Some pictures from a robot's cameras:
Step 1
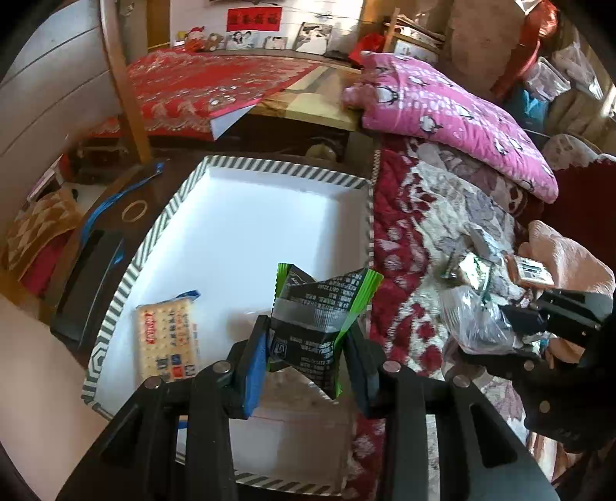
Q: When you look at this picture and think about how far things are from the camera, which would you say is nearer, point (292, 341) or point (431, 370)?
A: Point (292, 341).
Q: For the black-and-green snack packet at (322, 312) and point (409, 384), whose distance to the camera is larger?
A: The black-and-green snack packet at (322, 312).
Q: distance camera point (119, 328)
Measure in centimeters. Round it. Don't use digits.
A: Seventeen centimetres.
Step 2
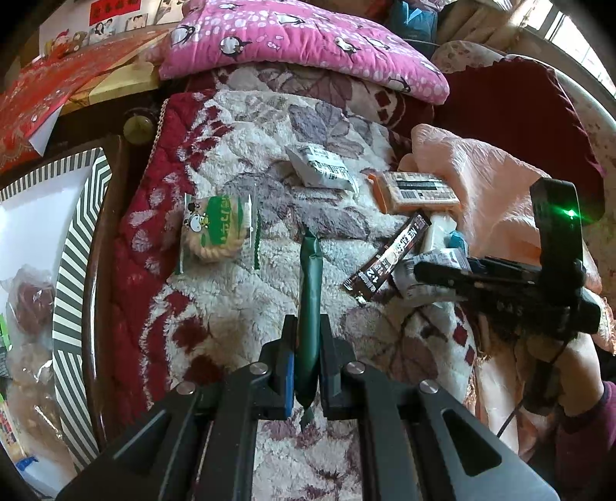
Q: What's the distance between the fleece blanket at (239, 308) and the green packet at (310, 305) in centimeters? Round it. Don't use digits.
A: Nine centimetres.
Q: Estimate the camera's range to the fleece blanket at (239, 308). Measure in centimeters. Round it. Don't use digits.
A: Seventeen centimetres.
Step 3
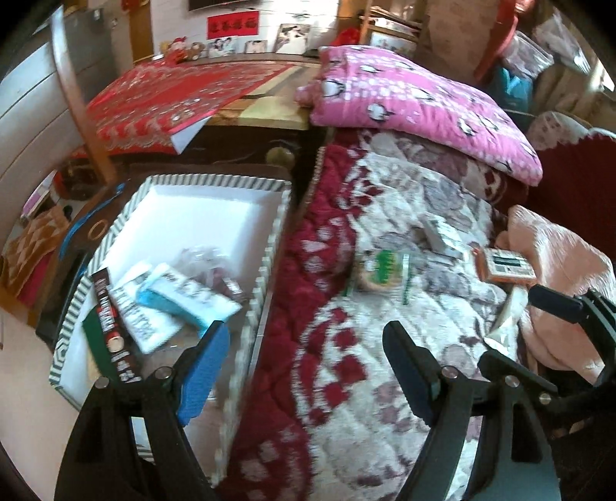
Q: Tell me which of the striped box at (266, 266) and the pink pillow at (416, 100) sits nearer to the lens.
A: The striped box.
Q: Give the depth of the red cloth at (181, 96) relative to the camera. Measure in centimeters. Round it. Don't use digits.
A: Fifty-seven centimetres.
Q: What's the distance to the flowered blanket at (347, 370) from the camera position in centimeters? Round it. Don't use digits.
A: Twenty-one centimetres.
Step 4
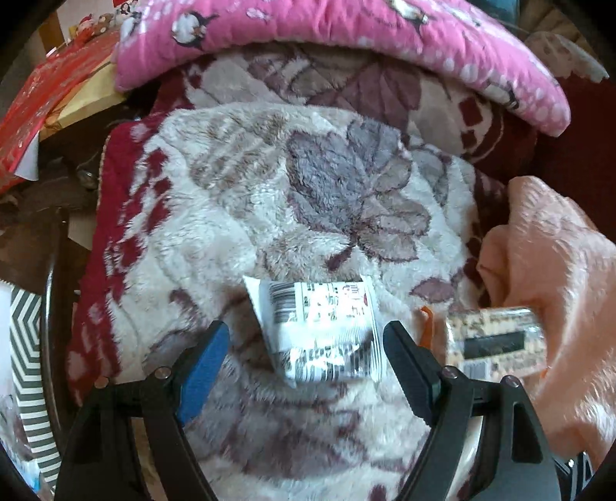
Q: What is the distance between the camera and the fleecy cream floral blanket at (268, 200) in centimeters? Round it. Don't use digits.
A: Fifteen centimetres.
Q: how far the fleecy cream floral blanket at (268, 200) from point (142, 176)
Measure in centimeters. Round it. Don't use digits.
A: Eleven centimetres.
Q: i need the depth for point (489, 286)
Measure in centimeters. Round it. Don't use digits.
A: Seventeen centimetres.
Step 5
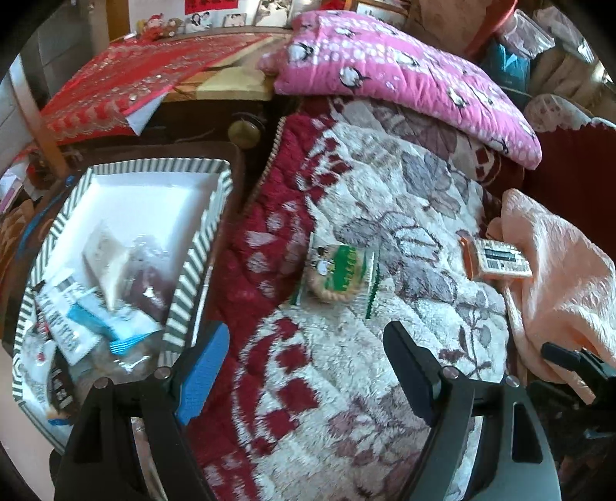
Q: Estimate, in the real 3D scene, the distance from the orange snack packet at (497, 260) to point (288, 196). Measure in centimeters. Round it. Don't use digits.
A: Twenty-nine centimetres.
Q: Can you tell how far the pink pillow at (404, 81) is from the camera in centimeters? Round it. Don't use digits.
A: Twenty-seven centimetres.
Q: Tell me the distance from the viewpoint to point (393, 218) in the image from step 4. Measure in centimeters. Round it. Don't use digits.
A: Seventeen centimetres.
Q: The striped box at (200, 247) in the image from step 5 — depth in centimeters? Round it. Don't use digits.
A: Eighteen centimetres.
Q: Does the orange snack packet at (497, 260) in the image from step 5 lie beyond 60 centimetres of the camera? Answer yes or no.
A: No.
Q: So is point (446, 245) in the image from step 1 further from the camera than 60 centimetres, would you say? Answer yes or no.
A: No.
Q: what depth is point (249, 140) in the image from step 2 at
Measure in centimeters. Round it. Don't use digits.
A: Twenty-five centimetres.
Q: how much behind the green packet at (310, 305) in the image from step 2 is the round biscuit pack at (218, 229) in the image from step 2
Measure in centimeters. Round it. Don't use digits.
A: Six centimetres.
